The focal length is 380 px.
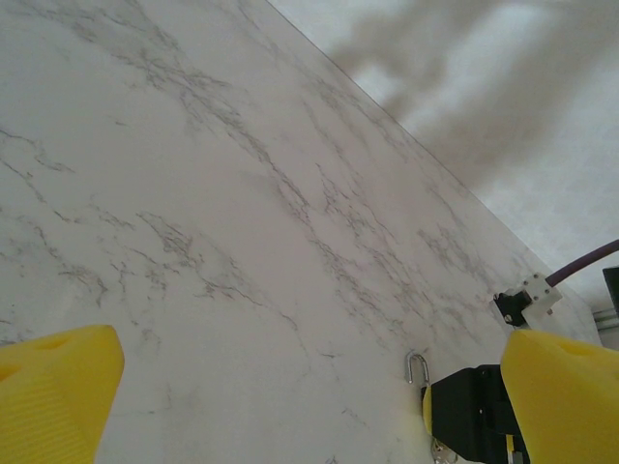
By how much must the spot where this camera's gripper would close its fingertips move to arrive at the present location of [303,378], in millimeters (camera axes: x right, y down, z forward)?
(-4, 73, 166)

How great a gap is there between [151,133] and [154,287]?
0.111 m

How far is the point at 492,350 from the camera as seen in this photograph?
44.3 centimetres

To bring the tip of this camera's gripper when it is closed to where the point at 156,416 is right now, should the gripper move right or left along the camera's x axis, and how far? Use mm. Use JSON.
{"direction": "left", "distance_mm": 80}

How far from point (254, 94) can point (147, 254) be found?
19.6 cm

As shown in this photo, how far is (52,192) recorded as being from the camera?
20.6cm

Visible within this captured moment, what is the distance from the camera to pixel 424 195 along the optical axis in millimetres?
490

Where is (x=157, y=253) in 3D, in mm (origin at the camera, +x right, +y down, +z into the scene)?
(-92, 14, 231)

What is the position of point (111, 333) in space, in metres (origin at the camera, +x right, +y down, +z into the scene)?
(-0.048, 0.025, 0.091)

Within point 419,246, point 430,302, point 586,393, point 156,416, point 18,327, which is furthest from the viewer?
point 419,246

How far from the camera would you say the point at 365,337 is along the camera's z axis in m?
0.316

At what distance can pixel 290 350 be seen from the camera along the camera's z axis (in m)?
0.264

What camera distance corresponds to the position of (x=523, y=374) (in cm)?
8.5

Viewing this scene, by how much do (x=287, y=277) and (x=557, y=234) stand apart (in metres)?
0.559

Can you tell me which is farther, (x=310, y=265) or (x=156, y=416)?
(x=310, y=265)

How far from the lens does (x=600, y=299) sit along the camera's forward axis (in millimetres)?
750

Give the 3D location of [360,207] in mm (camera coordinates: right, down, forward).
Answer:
(53, -24, 388)

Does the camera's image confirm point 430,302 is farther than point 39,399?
Yes

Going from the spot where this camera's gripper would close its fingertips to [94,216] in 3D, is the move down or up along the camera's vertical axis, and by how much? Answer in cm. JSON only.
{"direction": "up", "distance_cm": 3.8}

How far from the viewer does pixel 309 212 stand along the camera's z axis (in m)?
0.335

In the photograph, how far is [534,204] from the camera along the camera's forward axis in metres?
0.595

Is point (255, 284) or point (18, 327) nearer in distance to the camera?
point (18, 327)

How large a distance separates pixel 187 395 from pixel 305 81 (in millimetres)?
339

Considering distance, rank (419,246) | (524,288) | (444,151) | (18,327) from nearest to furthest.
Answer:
(18,327)
(524,288)
(419,246)
(444,151)

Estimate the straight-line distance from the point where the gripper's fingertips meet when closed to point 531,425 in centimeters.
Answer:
5.2

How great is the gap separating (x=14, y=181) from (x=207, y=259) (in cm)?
11.2

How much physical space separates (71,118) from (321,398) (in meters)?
0.245
